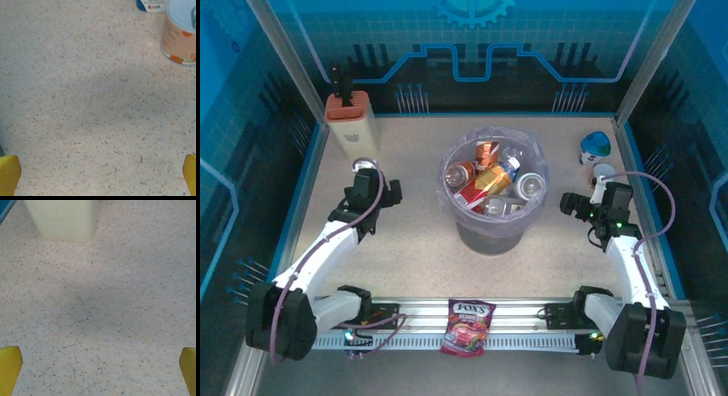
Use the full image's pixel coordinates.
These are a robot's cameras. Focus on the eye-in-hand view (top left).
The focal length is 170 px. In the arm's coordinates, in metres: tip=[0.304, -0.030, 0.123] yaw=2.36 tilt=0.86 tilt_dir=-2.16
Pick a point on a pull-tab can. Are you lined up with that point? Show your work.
Pull-tab can: at (192, 33)
Spot straight below the gripper: (121, 166)
Gap right in the picture ≈ 0.087 m
Gap up in the picture ≈ 0.124 m
Picture right, in the arm's axes = (cos(yaw), sin(yaw)) = (cos(2.36), sin(2.36)) = (-0.710, 0.704)
Picture up, in the arm's axes = (-sin(yaw), cos(yaw)) = (-0.704, -0.710)
Move = gap right × picture right + gap up × picture up = 0.087 × (-0.710, 0.704) + 0.124 × (-0.704, -0.710) = (-0.149, -0.027) m
New position = tip + move = (0.304, -0.030) + (-0.149, -0.027) = (0.155, -0.057) m
Distance to move = √((-0.149)² + (-0.027)²) = 0.151 m
Lined up (within 0.02 m)? 0.151 ≥ 0.02, so no
